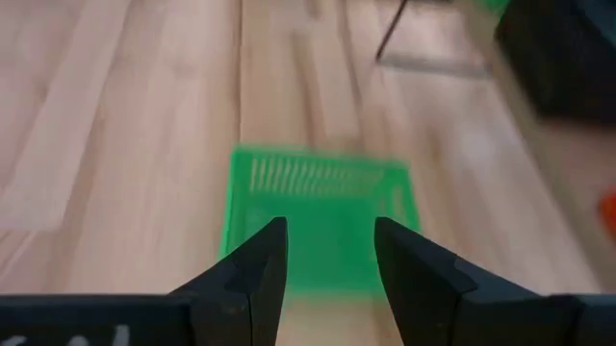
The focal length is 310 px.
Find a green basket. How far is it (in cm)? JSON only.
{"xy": [330, 191], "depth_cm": 29.9}
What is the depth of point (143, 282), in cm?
23.4
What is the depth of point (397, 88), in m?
0.40
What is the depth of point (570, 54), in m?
0.18
